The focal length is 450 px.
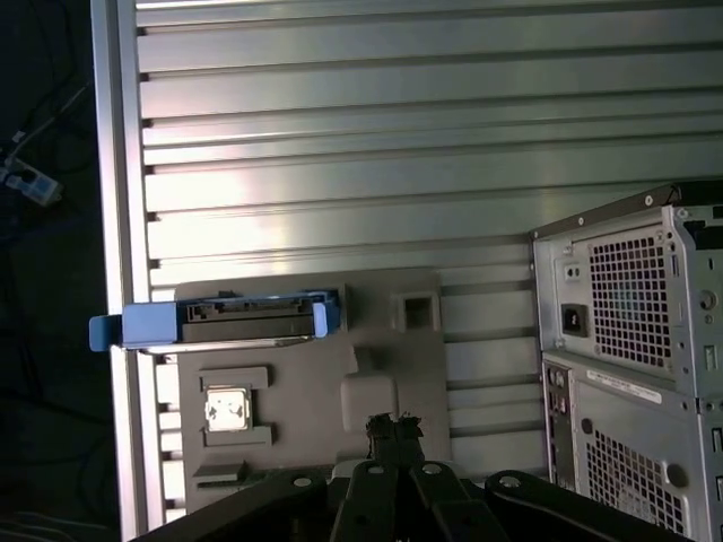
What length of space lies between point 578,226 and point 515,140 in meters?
0.118

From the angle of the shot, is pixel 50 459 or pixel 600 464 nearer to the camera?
pixel 600 464

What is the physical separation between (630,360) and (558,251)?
0.364 ft

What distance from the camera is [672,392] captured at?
0.218 m

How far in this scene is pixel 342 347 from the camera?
1.197ft

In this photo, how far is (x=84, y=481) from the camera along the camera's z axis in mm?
1138

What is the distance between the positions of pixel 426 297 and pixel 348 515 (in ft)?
0.830

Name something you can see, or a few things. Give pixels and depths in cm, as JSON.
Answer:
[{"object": "grey fixture plate", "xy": [297, 378], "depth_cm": 36.2}, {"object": "disk", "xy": [225, 318], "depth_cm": 21.7}]

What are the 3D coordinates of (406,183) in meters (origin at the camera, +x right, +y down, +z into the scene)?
(0.038, -0.078, 0.376)

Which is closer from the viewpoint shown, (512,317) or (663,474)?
(663,474)

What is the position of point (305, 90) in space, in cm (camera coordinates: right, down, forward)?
(-4.7, -15.6, 37.5)

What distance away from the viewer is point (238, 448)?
1.151 ft

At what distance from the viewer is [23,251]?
1.139 m

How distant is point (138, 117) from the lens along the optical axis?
371mm

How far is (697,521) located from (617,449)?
2.34 inches

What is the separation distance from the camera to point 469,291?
14.76 inches

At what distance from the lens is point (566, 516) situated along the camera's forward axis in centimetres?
9.2
